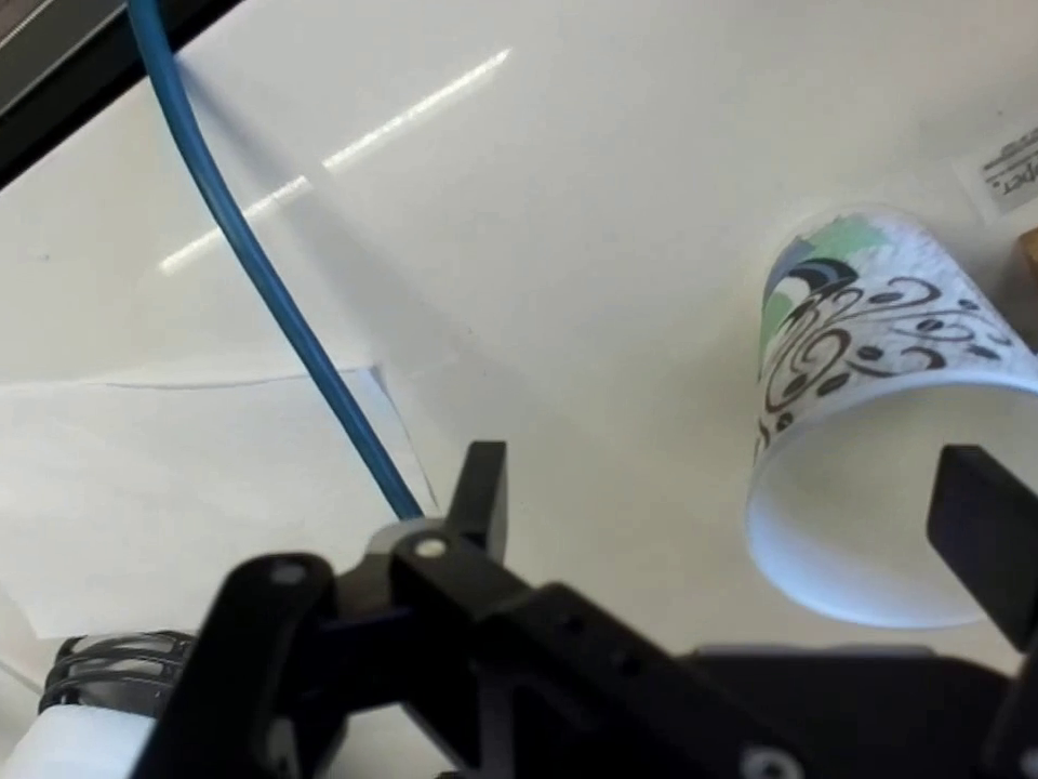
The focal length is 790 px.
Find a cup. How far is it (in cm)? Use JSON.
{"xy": [902, 374], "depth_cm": 17.6}
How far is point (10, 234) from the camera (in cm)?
31.0
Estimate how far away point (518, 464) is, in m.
0.362
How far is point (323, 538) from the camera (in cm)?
40.4
